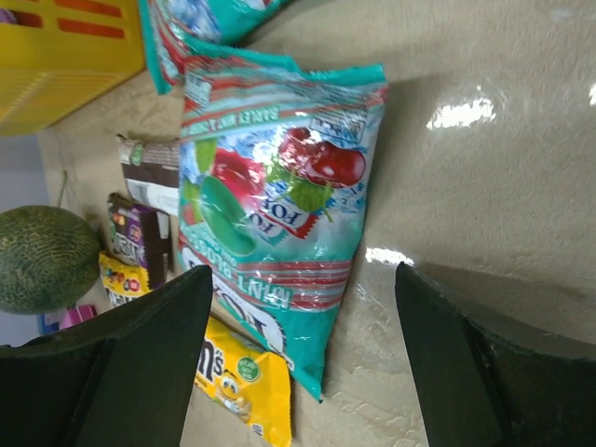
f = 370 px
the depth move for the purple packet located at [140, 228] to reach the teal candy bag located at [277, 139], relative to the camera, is closer
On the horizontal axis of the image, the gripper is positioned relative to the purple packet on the right.
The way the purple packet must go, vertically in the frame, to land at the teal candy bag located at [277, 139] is up.
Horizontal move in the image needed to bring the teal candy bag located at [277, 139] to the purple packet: left.
